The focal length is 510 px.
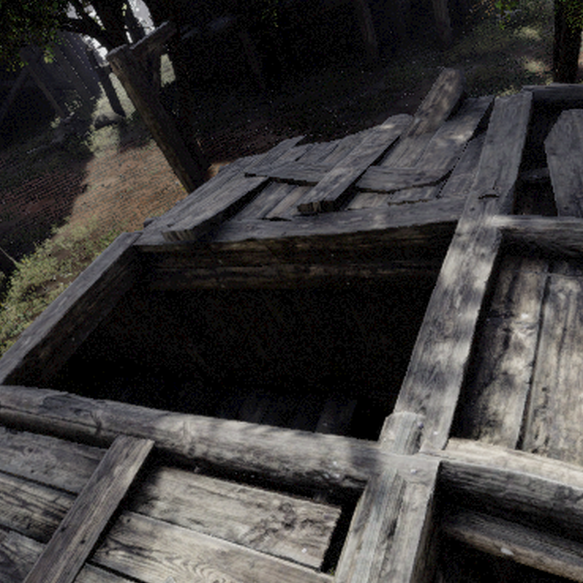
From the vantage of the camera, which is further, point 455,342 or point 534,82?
point 534,82

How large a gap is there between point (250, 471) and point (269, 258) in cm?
280

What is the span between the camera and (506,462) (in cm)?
276

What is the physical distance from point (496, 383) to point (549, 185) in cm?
221

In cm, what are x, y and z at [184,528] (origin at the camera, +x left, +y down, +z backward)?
(71, 159, -331)

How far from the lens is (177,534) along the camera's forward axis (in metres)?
3.28

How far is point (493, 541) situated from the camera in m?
2.69

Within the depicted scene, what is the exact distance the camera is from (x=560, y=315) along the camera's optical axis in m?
3.58

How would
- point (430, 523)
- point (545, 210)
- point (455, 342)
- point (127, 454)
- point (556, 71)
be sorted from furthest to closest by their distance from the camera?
1. point (556, 71)
2. point (545, 210)
3. point (127, 454)
4. point (455, 342)
5. point (430, 523)

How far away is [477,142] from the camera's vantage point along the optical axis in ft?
17.8

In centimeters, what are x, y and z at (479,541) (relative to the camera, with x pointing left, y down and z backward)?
(-108, 143, -273)

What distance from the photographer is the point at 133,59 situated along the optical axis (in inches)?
322

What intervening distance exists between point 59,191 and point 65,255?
206 inches

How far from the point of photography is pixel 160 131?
28.6 ft

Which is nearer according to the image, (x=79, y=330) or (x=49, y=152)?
(x=79, y=330)

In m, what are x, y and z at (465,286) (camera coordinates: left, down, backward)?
(-1.32, -0.03, -3.76)

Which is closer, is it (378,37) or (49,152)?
(378,37)

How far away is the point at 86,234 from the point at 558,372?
14537 millimetres

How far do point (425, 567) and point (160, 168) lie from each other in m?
16.8

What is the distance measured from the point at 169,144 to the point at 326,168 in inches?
142

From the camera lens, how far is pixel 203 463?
143 inches

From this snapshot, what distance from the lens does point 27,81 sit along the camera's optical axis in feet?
81.6

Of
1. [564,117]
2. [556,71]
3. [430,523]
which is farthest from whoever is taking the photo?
[556,71]
